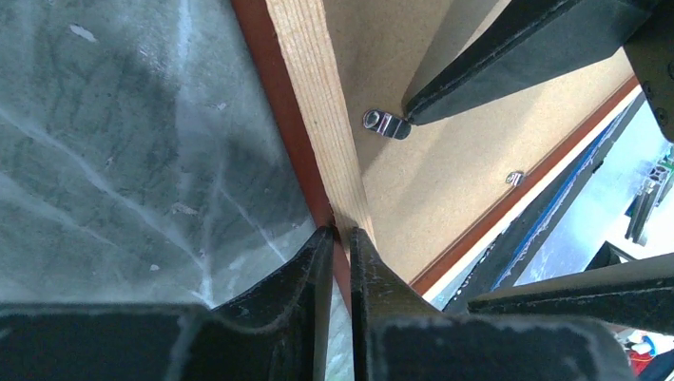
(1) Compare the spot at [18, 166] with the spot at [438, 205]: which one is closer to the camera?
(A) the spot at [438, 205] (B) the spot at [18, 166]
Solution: (B) the spot at [18, 166]
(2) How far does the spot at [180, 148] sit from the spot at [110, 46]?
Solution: 1.2 inches
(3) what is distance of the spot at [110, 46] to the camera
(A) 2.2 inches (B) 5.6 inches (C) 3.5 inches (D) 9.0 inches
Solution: (C) 3.5 inches
